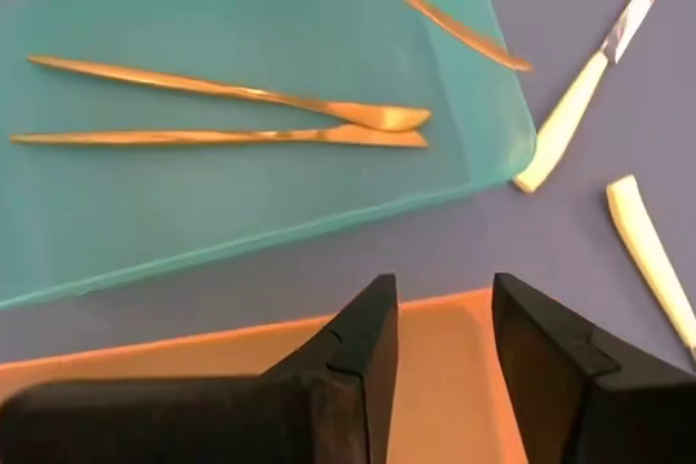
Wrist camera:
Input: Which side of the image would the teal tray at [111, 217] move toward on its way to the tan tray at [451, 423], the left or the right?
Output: right
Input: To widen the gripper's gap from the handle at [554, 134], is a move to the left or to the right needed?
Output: left
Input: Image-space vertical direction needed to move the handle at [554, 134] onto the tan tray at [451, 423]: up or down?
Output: down
